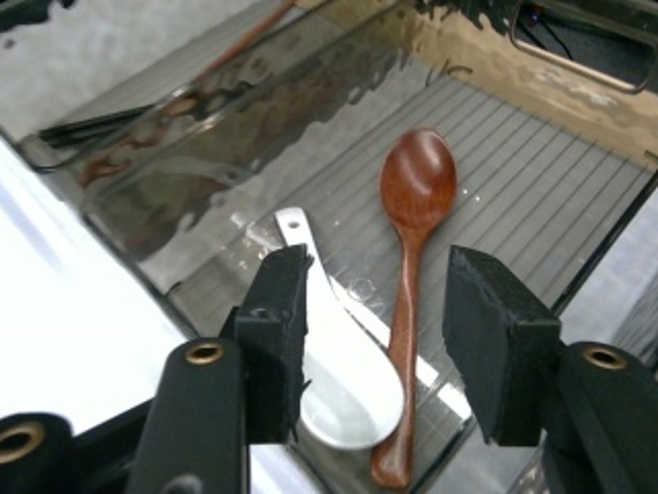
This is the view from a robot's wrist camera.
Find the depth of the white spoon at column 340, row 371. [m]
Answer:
Around 0.189 m.
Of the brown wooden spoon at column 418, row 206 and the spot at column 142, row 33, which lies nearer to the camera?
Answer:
the brown wooden spoon at column 418, row 206
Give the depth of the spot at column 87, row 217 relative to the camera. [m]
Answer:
I'd say 0.210 m.
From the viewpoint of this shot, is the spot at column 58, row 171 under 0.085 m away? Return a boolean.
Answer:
False
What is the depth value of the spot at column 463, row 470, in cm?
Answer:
17.6 cm or so.
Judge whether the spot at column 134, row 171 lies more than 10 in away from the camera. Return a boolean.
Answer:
False
